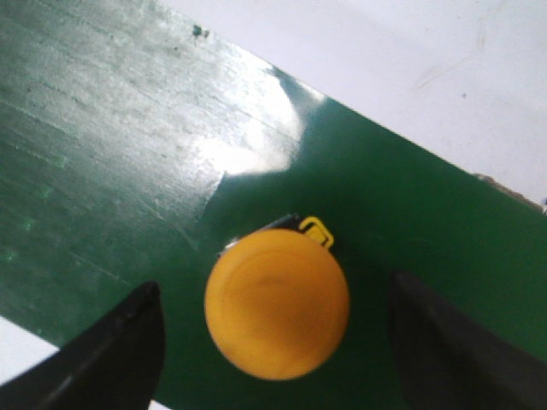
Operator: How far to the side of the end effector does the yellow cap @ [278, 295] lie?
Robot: Left 0.1 centimeters.
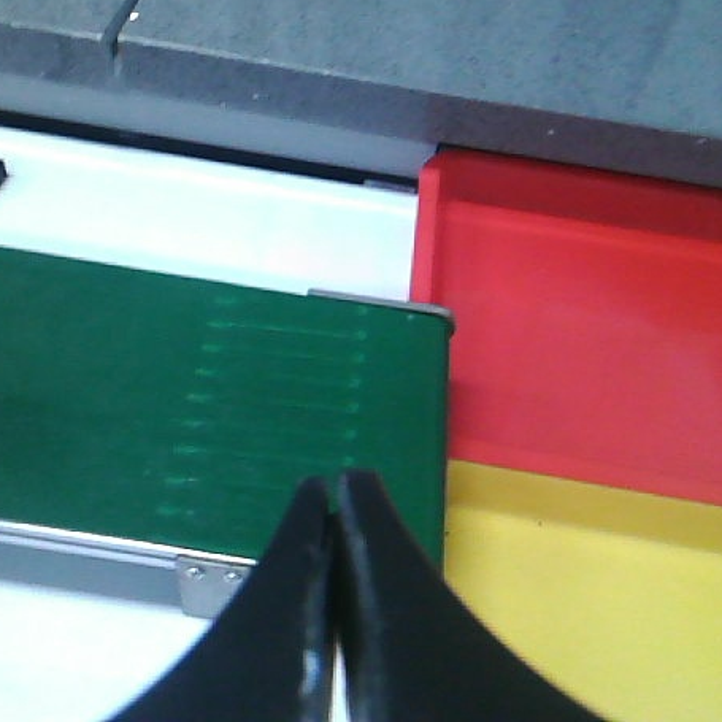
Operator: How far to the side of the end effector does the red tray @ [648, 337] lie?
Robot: Right 19.9 centimeters.
